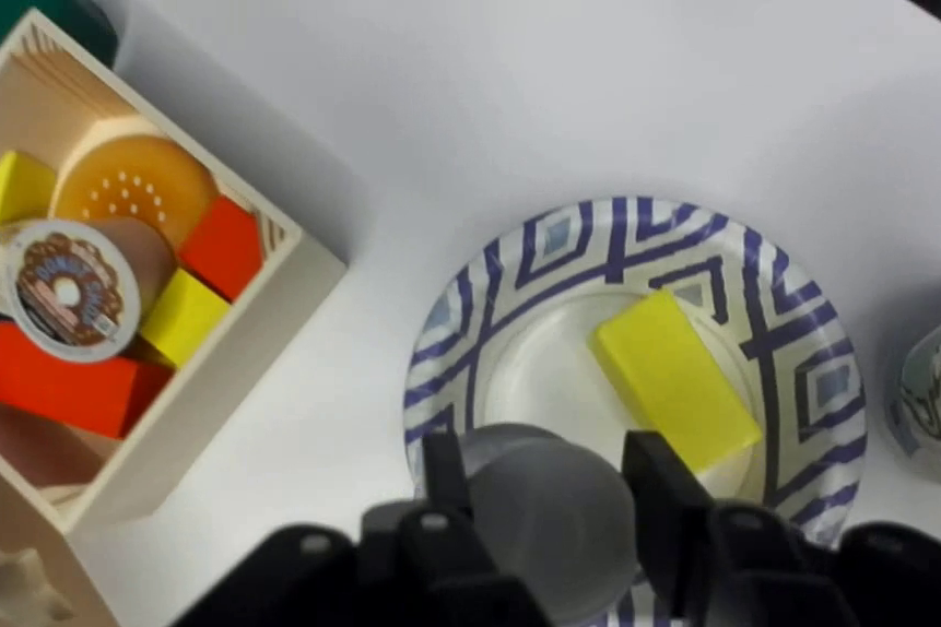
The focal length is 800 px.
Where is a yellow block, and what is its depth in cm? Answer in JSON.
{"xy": [677, 383], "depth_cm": 26.7}
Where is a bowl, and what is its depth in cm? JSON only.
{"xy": [830, 383], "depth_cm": 25.9}
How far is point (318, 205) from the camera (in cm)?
32.2
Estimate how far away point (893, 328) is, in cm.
28.9
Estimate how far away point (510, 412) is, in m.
0.298
